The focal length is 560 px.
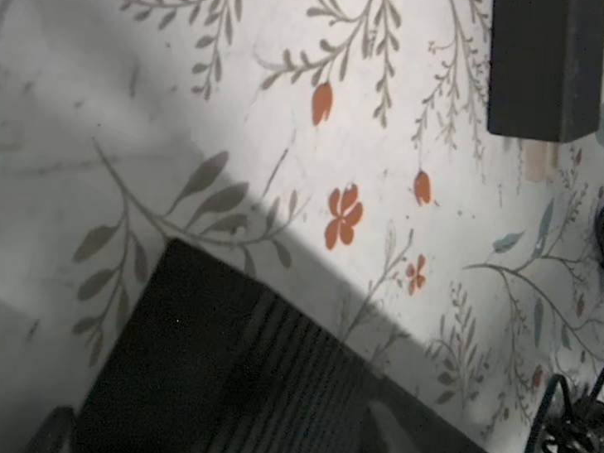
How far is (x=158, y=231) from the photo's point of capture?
11.2 cm

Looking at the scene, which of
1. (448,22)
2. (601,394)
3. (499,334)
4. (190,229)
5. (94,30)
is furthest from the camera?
(601,394)

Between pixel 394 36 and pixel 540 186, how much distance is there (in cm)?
12.7

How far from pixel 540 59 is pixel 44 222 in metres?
0.164

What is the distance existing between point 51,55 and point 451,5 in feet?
0.437

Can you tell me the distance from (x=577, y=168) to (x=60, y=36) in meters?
0.260

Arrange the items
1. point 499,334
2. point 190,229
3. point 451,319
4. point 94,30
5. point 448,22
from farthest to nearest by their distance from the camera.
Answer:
1. point 499,334
2. point 451,319
3. point 448,22
4. point 190,229
5. point 94,30

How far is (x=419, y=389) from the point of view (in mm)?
208

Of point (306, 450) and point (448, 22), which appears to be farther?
point (448, 22)

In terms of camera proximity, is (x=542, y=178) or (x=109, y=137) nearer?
(x=109, y=137)

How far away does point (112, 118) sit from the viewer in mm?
98

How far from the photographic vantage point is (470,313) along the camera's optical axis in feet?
0.743

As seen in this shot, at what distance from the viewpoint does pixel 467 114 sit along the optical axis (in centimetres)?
19.8

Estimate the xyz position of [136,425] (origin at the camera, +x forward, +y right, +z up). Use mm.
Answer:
(100, -29, -31)

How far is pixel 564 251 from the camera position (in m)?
0.291

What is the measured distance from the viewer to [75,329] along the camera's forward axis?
10.3 centimetres

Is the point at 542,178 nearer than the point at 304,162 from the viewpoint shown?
No

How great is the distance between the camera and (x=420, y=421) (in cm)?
15.2

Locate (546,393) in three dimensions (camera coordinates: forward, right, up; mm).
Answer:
(301, 111, -69)

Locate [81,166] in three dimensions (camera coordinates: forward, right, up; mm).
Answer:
(96, -40, 10)

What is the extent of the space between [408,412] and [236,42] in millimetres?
91

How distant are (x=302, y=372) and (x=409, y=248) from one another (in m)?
0.082

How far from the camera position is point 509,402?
27.1 centimetres
